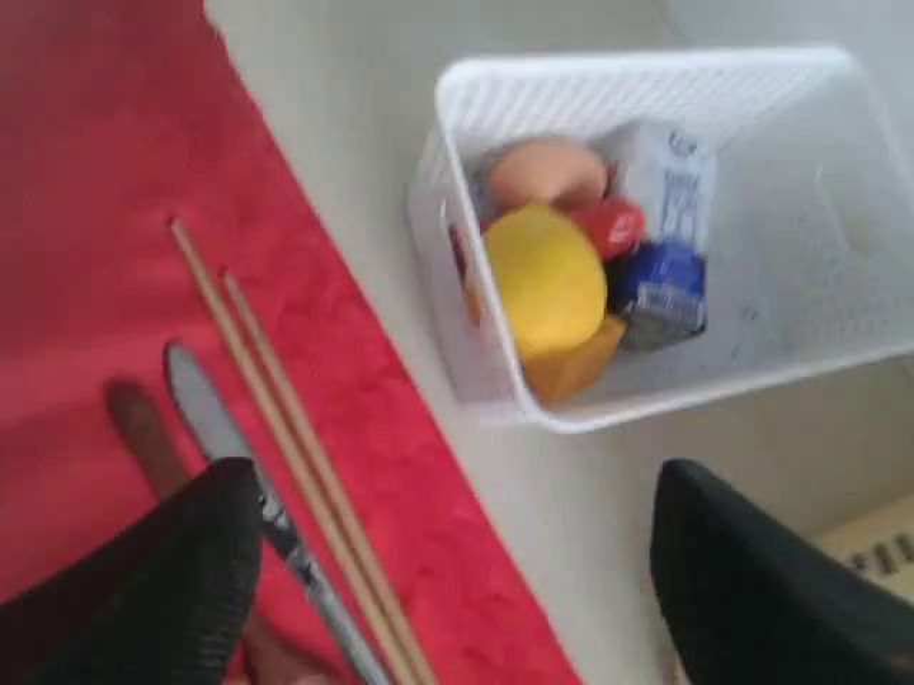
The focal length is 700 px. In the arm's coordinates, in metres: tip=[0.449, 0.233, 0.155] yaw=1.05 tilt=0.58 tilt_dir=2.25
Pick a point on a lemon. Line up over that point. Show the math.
Lemon: pixel (543, 278)
Going straight down, the gripper lands at: (346, 471)
Gap right in the picture ≈ 0.062 m
Gap up in the picture ≈ 0.071 m
Picture right, in the arm's axes = (cos(yaw), sin(yaw)) = (cos(1.05), sin(1.05)) = (0.498, 0.867)
Picture up, in the arm's axes = (-sin(yaw), cos(yaw)) = (-0.867, 0.498)
Move = gap right × picture right + gap up × picture up = 0.062 × (0.498, 0.867) + 0.071 × (-0.867, 0.498) = (-0.031, 0.089) m
Target = tip + move = (0.449, 0.233) + (-0.031, 0.089) = (0.418, 0.322) m
Length of the move = √((-0.031)² + 0.089²) = 0.094 m
Lined up already (within 0.02 m)? 0.094 ≥ 0.02, so no
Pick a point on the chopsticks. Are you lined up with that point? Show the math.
Chopsticks: pixel (279, 414)
Going straight down, the gripper lands at: (346, 471)
Gap right in the picture ≈ -0.029 m
Gap up in the picture ≈ 0.022 m
Picture right, in the arm's axes = (cos(yaw), sin(yaw)) = (cos(1.05), sin(1.05)) = (0.498, 0.867)
Picture up, in the arm's axes = (-sin(yaw), cos(yaw)) = (-0.867, 0.498)
Move = gap right × picture right + gap up × picture up = -0.029 × (0.498, 0.867) + 0.022 × (-0.867, 0.498) = (-0.034, -0.014) m
Target = tip + move = (0.449, 0.233) + (-0.034, -0.014) = (0.415, 0.219) m
Length of the move = √((-0.034)² + (-0.014)²) = 0.037 m
Lined up (within 0.02 m)? 0.037 ≥ 0.02, so no
